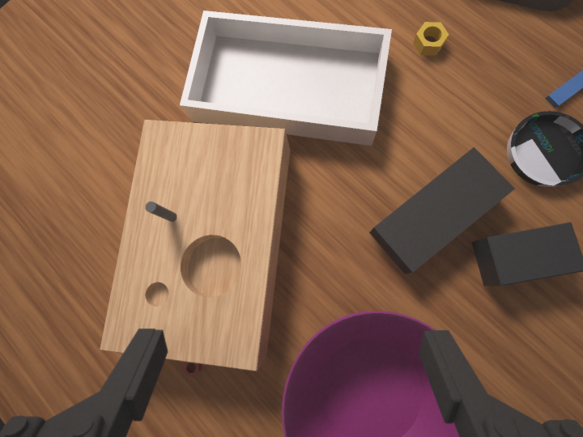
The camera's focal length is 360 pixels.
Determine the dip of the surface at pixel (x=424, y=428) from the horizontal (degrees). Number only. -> 48
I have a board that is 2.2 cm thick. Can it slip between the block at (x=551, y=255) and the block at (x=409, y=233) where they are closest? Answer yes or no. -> No.
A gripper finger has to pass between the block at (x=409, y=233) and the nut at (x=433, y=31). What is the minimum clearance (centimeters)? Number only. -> 10.7
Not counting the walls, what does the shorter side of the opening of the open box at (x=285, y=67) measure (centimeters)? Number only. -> 8.6
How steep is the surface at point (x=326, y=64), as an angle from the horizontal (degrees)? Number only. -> 0
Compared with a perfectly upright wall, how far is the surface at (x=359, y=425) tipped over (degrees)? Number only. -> 90
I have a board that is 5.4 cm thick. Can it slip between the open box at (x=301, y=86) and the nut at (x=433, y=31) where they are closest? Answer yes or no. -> No.
